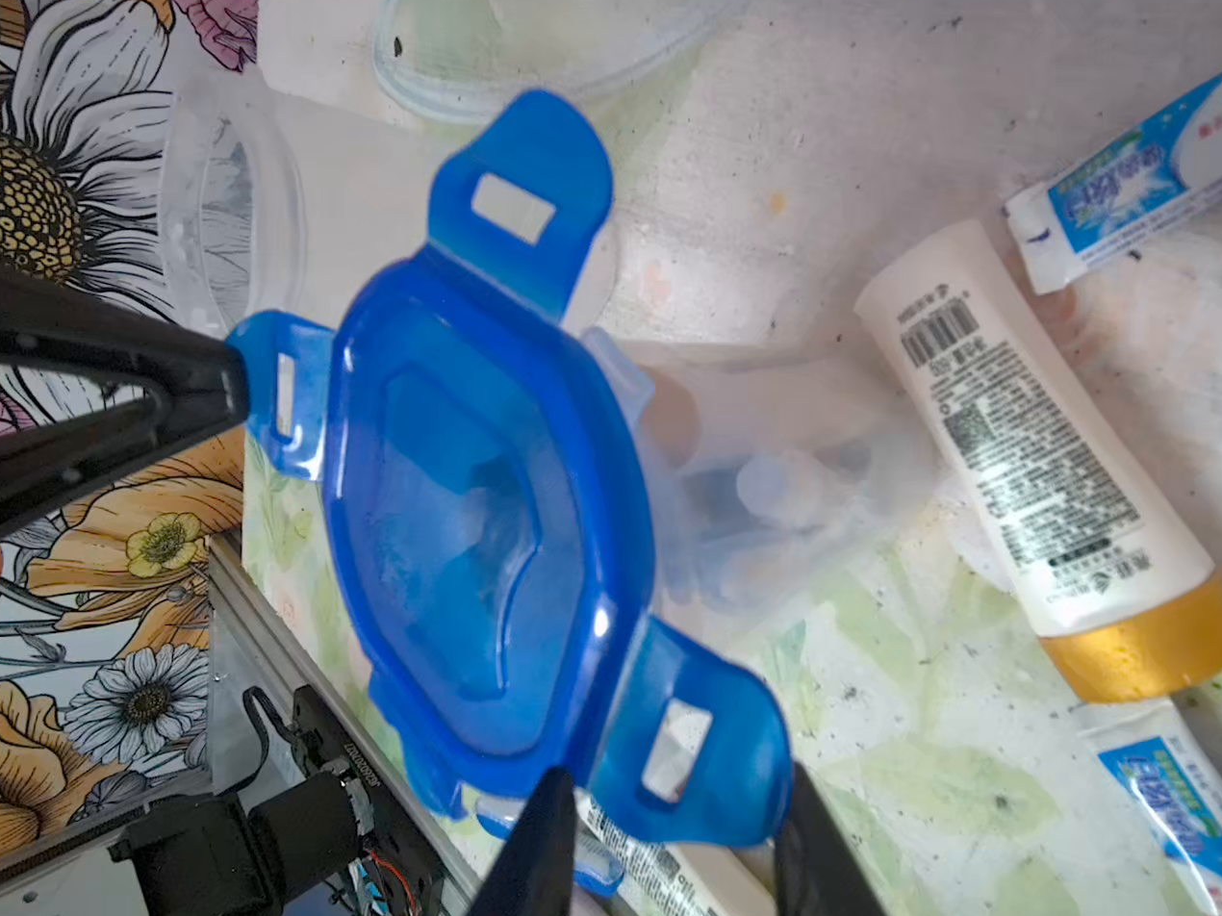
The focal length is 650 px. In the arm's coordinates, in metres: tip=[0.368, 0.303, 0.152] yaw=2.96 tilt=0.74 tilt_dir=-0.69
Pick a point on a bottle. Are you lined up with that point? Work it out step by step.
Bottle: at (1119, 585)
Where the gripper would land if it went straight down: (672, 790)
Offset right in the picture ≈ 0.045 m
Offset up in the picture ≈ 0.006 m
Picture right, in the arm's axes = (cos(yaw), sin(yaw)) = (cos(2.96), sin(2.96)) = (-0.984, 0.181)
Picture up, in the arm's axes = (-sin(yaw), cos(yaw)) = (-0.181, -0.984)
Move = offset right × picture right + offset up × picture up = 0.045 × (-0.984, 0.181) + 0.006 × (-0.181, -0.984) = (-0.045, 0.002) m
Target = tip + move = (0.368, 0.303) + (-0.045, 0.002) = (0.323, 0.305) m
Distance to move = √((-0.045)² + 0.002²) = 0.045 m
Lined up (within 0.02 m)? 0.045 ≥ 0.02, so no
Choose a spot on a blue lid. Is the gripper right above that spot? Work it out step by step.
Blue lid: at (458, 429)
Where the gripper would land if it went straight down: (672, 790)
Offset right in the picture ≈ -0.044 m
Offset up in the picture ≈ 0.046 m
Picture right, in the arm's axes = (cos(yaw), sin(yaw)) = (cos(2.96), sin(2.96)) = (-0.984, 0.181)
Picture up, in the arm's axes = (-sin(yaw), cos(yaw)) = (-0.181, -0.984)
Move = offset right × picture right + offset up × picture up = -0.044 × (-0.984, 0.181) + 0.046 × (-0.181, -0.984) = (0.035, -0.053) m
Target = tip + move = (0.368, 0.303) + (0.035, -0.053) = (0.403, 0.250) m
Distance to move = √(0.035² + (-0.053)²) = 0.064 m
Lined up (within 0.02 m)? 0.064 ≥ 0.02, so no
